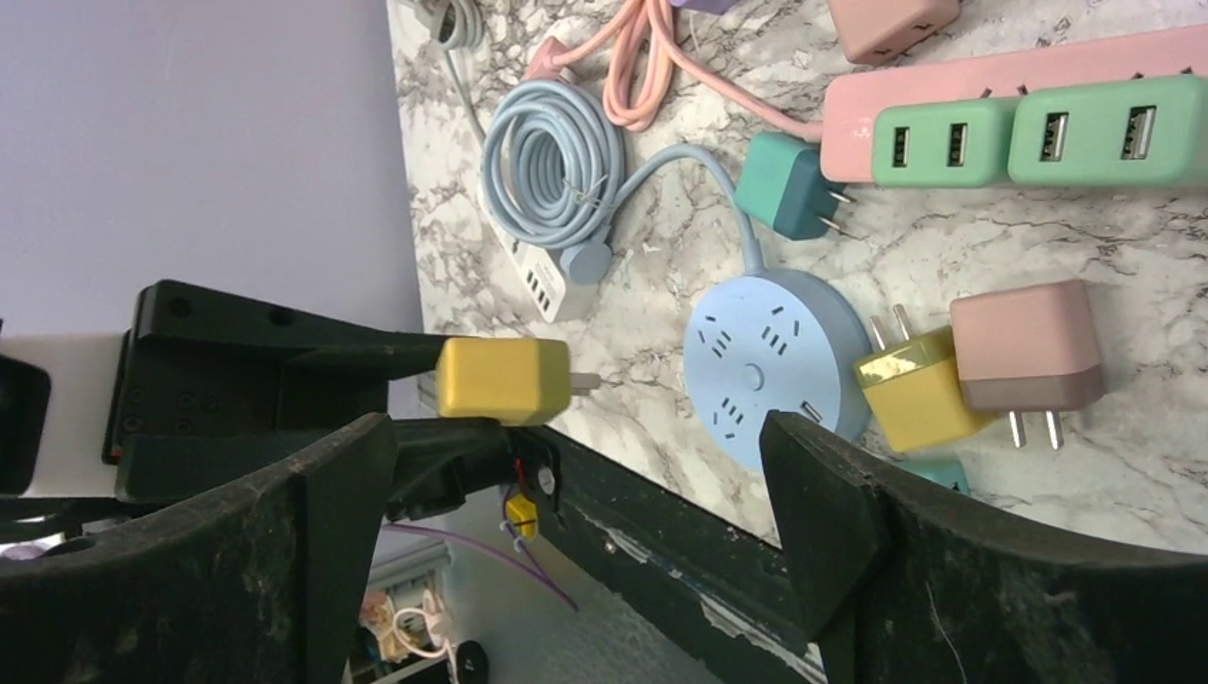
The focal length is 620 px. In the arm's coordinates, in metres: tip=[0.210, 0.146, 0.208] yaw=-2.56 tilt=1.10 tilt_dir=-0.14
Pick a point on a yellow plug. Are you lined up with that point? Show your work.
Yellow plug: at (908, 378)
Going straight down, the gripper lands at: (946, 328)
Offset right in the picture ≈ -0.012 m
Offset up in the picture ≈ -0.024 m
Picture right, in the arm's axes = (cos(yaw), sin(yaw)) = (cos(-2.56), sin(-2.56)) = (-0.836, -0.549)
Picture up, in the arm's axes = (-sin(yaw), cos(yaw)) = (0.549, -0.836)
Move = offset right * picture right + offset up * picture up = -0.012 * (-0.836, -0.549) + (-0.024) * (0.549, -0.836) = (-0.003, 0.027) m
Goal = tip + move = (0.210, 0.146) + (-0.003, 0.027) = (0.207, 0.173) m
Length of the move = sqrt((-0.003)^2 + 0.027^2) = 0.027 m
Lined up (within 0.02 m)? 0.027 >= 0.02, so no
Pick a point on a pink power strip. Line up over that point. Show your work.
Pink power strip: at (1160, 53)
Going straight down, the gripper lands at: (946, 328)
Offset right in the picture ≈ 0.053 m
Offset up in the picture ≈ 0.091 m
Picture right, in the arm's axes = (cos(yaw), sin(yaw)) = (cos(-2.56), sin(-2.56)) = (-0.836, -0.549)
Picture up, in the arm's axes = (-sin(yaw), cos(yaw)) = (0.549, -0.836)
Move = offset right * picture right + offset up * picture up = 0.053 * (-0.836, -0.549) + 0.091 * (0.549, -0.836) = (0.006, -0.105) m
Goal = tip + move = (0.210, 0.146) + (0.006, -0.105) = (0.216, 0.041) m
Length of the move = sqrt(0.006^2 + (-0.105)^2) = 0.105 m
Lined up before moving (within 0.02 m)? 0.105 >= 0.02, so no
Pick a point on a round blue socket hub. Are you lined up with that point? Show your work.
Round blue socket hub: at (774, 338)
Going straight down, the gripper lands at: (946, 328)
Offset right in the picture ≈ -0.083 m
Offset up in the picture ≈ -0.020 m
Picture right, in the arm's axes = (cos(yaw), sin(yaw)) = (cos(-2.56), sin(-2.56)) = (-0.836, -0.549)
Picture up, in the arm's axes = (-sin(yaw), cos(yaw)) = (0.549, -0.836)
Move = offset right * picture right + offset up * picture up = -0.083 * (-0.836, -0.549) + (-0.020) * (0.549, -0.836) = (0.058, 0.062) m
Goal = tip + move = (0.210, 0.146) + (0.058, 0.062) = (0.268, 0.208) m
Length of the move = sqrt(0.058^2 + 0.062^2) = 0.085 m
Lined up (within 0.02 m)? 0.085 >= 0.02, so no
